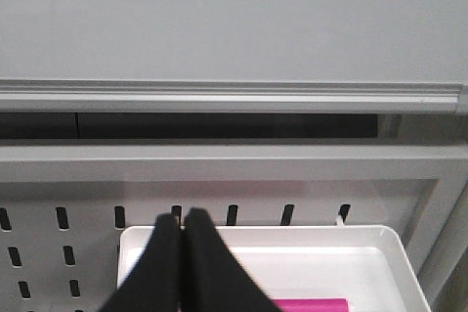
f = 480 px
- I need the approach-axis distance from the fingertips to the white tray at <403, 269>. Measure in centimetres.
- 17.6cm
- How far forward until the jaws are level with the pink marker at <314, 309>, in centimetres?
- 14.8cm
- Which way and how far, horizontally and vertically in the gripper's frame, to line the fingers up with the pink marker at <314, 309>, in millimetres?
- 84mm to the right / 154mm down
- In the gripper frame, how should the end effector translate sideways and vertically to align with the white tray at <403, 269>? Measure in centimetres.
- 15.3cm to the right / 14.6cm down
